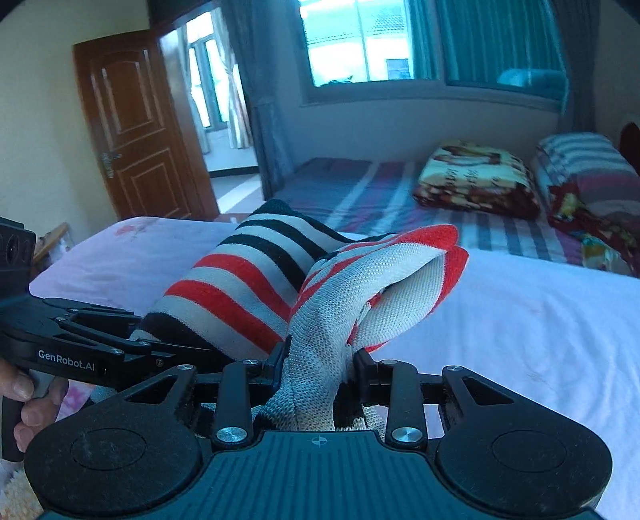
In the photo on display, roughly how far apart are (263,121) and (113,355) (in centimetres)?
182.4

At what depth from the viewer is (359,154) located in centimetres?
167.0

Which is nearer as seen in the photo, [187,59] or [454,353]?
[454,353]

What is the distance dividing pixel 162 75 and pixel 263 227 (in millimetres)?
2470

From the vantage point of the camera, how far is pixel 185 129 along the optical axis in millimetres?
2076

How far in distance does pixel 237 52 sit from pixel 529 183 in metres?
1.703

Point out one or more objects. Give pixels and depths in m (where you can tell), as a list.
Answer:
- garment [320, 320]
- folded patterned blanket [476, 176]: 0.944 m
- brown door [132, 128]: 1.659 m
- striped pillow [584, 168]
- window [360, 44]

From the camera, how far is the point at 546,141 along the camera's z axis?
107.5 cm

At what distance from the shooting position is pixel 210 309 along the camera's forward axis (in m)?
0.170

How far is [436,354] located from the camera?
23.4cm

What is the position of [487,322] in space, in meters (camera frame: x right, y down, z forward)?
(0.158, 0.043, 0.245)

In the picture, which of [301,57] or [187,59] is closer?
[301,57]

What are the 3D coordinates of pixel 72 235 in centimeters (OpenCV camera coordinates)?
(-169.9, -28.4, 150.3)

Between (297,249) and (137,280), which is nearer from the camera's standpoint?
(297,249)

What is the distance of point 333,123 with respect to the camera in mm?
1627

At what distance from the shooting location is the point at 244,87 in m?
1.515

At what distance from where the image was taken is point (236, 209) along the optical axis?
8.535 ft

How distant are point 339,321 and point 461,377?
5.1 centimetres
